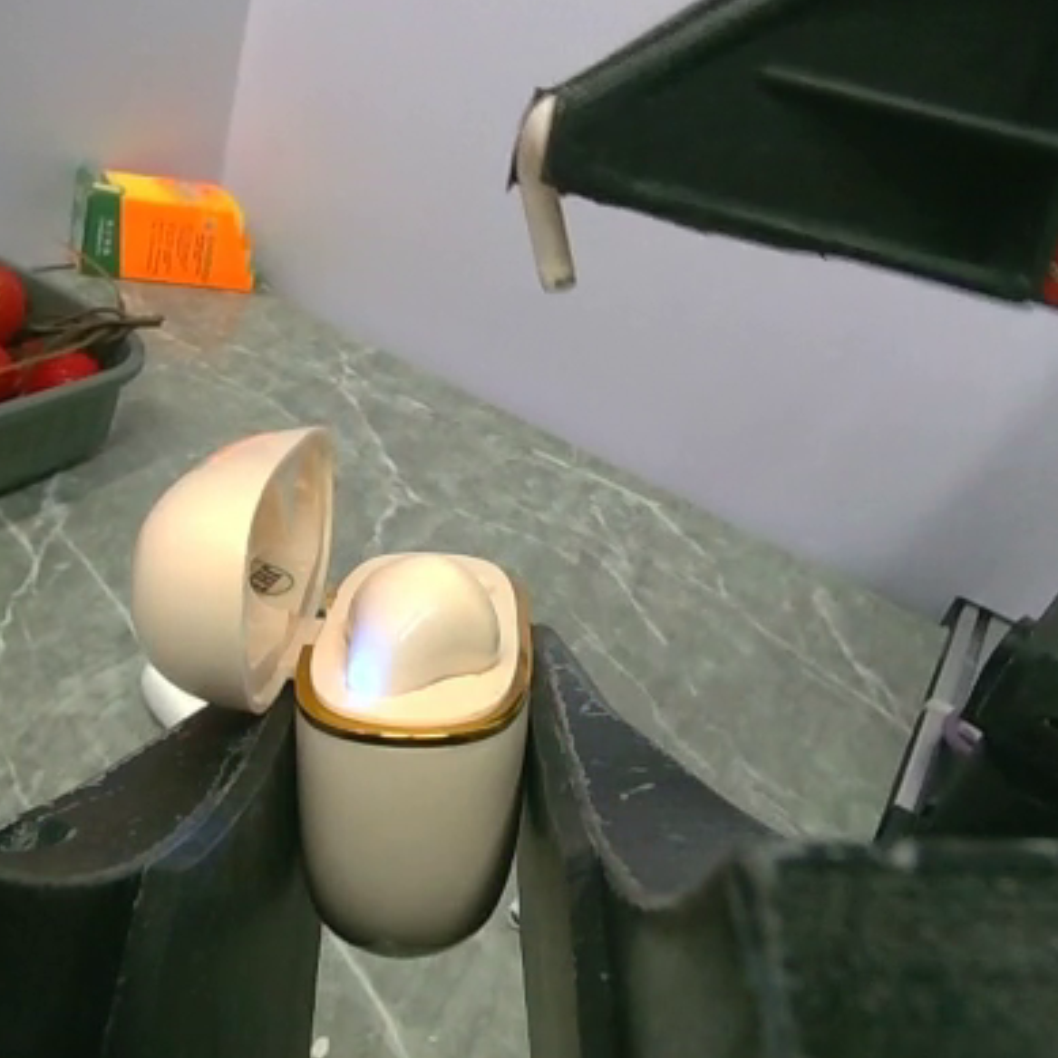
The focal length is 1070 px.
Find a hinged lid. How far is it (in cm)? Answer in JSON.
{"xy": [235, 545], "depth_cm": 9.7}
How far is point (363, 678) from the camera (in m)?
0.097
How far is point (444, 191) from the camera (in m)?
0.848
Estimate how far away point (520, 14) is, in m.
0.774
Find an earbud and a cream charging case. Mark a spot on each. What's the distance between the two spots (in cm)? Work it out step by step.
Earbud: pixel (420, 621), depth ≈ 10.0 cm
Cream charging case: pixel (409, 675), depth ≈ 9.7 cm
Gap in the image plane ≈ 0.5 cm
Depth gap = 10.0 − 9.7 = 0.3 cm
Straight-line distance = √(gap in the image plane² + depth gap²) = √(0.5² + 0.3²) = 0.6 cm
